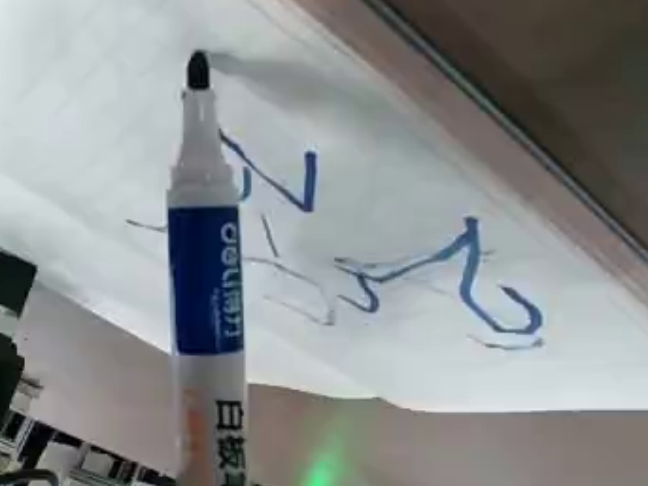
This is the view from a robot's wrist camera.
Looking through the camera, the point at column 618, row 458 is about 31 cm away.
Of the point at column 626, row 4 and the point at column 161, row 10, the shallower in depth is the point at column 626, row 4.
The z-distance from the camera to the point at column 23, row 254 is 31 cm.
